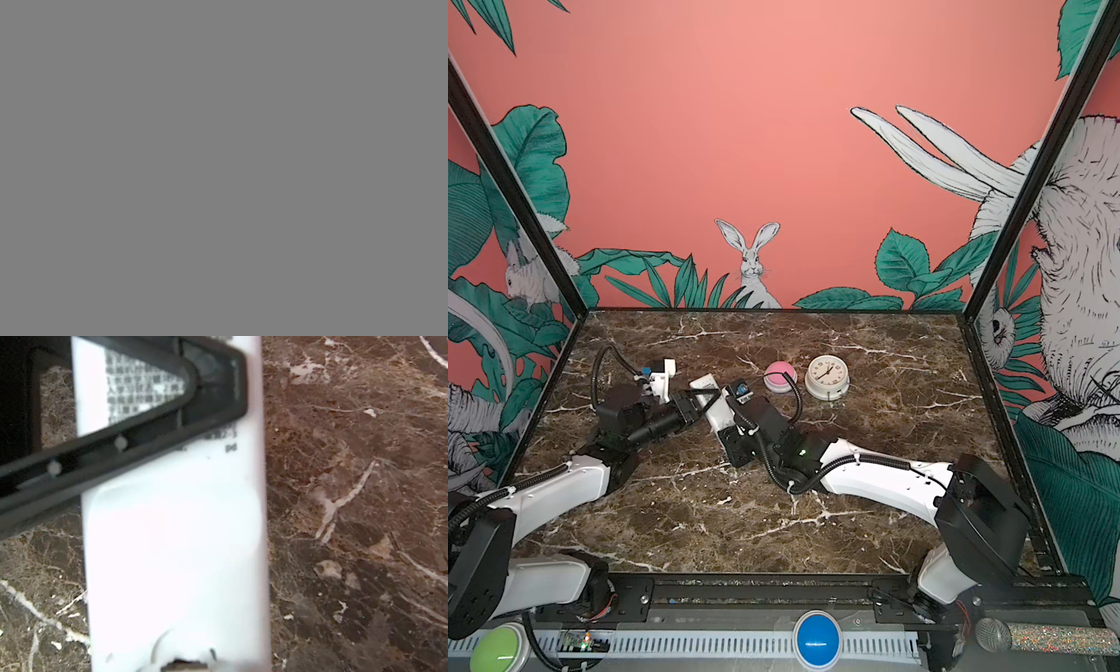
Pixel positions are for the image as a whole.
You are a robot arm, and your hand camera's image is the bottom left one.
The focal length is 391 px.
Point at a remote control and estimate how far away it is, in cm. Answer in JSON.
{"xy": [175, 562], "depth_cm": 9.0}
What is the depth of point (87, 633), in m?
0.27
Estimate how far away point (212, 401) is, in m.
0.09
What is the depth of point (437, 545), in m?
0.25
